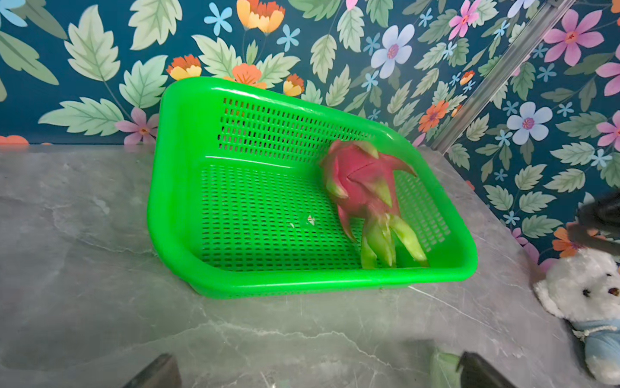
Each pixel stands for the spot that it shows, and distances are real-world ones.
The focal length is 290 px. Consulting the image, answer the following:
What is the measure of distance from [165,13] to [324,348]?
37.7cm

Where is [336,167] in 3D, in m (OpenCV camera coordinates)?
(0.038, -0.034, 0.405)

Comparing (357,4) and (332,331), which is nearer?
(332,331)

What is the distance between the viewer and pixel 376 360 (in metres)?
0.320

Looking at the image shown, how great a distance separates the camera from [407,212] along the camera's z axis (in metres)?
0.438

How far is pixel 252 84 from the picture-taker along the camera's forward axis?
0.429 meters

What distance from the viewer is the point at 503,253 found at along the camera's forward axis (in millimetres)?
578

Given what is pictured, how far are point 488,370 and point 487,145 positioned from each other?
0.795 metres

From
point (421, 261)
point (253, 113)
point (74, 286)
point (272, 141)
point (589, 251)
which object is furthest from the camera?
point (589, 251)

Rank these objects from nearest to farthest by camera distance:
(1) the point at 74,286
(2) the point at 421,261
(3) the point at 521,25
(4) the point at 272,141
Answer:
(1) the point at 74,286, (2) the point at 421,261, (4) the point at 272,141, (3) the point at 521,25

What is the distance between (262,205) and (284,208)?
0.104ft

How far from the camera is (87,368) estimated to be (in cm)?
22.6

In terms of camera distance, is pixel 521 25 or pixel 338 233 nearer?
pixel 338 233

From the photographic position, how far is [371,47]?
1.559ft

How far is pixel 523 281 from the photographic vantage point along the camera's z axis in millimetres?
541

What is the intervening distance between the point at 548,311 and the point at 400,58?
516mm

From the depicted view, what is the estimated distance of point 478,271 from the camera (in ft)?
1.655

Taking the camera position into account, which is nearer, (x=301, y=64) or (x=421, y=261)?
(x=421, y=261)

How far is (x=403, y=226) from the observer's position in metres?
0.367

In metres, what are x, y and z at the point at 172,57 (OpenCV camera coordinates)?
(-0.161, -0.150, 0.356)

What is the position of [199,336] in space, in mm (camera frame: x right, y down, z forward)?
(-101, 123, 269)

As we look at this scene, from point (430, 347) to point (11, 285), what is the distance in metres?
0.430

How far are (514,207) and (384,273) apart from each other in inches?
24.11
